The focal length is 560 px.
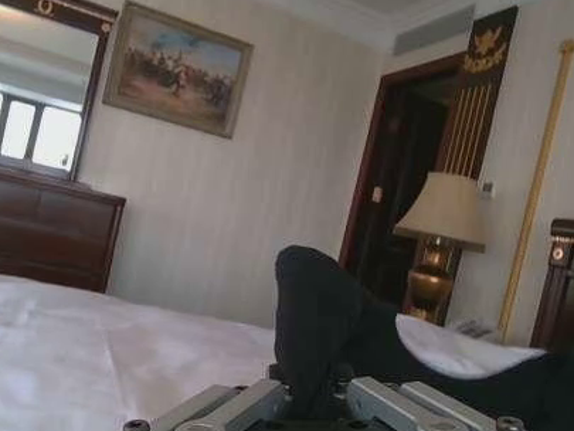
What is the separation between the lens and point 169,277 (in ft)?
11.262

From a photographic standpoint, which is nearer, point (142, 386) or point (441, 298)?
point (142, 386)

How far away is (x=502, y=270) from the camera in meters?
2.562

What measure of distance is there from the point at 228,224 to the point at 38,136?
4.007 feet

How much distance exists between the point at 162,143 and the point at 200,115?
29.5cm

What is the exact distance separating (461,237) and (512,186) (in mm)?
389

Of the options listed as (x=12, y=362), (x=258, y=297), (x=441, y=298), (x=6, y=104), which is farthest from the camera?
(x=258, y=297)

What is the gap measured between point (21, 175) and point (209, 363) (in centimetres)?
208.8

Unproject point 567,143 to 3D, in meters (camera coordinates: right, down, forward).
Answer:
(1.198, -0.304, 2.418)

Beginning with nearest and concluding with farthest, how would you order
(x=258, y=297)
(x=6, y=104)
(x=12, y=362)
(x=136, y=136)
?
(x=12, y=362), (x=6, y=104), (x=136, y=136), (x=258, y=297)

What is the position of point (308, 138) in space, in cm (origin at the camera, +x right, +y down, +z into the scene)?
(14.2, -51.1, 376.5)

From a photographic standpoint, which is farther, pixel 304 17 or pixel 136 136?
pixel 304 17

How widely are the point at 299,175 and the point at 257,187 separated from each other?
315 mm

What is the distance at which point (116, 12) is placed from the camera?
10.407 feet

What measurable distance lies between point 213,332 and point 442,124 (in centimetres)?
293.4

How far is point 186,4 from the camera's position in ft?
11.095

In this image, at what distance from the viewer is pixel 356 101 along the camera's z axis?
12.792 feet

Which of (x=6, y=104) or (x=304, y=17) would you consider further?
(x=304, y=17)

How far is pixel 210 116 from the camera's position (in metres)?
3.474

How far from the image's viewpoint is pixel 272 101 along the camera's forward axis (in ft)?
11.967

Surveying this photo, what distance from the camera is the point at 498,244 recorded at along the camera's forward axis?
2.628m

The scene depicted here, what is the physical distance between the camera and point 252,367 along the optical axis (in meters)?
0.994

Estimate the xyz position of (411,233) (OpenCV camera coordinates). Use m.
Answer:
(0.583, 0.085, 2.625)
